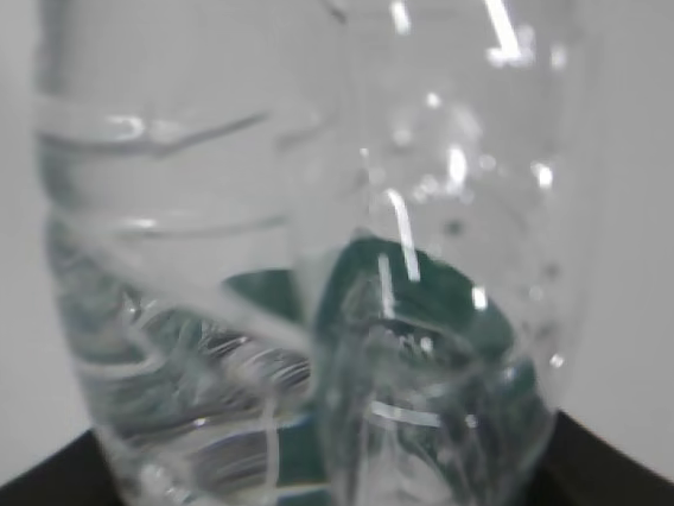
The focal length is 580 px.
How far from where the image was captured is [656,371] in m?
0.26

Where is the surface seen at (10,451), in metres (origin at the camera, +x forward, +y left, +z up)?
(0.242, 0.134, -0.082)

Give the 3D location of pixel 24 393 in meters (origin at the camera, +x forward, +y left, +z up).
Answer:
(0.252, 0.134, -0.060)

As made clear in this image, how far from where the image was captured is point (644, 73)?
269mm

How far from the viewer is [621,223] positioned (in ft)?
0.90

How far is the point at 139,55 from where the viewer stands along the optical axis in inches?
10.68

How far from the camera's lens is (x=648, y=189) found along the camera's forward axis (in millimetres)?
266

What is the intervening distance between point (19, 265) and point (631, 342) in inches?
10.81

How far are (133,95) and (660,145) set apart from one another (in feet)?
0.79

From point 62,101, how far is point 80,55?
0.02 meters

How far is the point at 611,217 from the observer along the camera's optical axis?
10.89 inches

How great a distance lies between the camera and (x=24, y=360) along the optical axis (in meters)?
0.25

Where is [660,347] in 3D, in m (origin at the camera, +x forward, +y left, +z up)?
(0.258, -0.141, -0.041)

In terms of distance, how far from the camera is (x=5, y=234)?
0.26 meters

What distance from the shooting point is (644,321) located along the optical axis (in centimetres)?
26.3

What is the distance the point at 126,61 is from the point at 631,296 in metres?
0.26
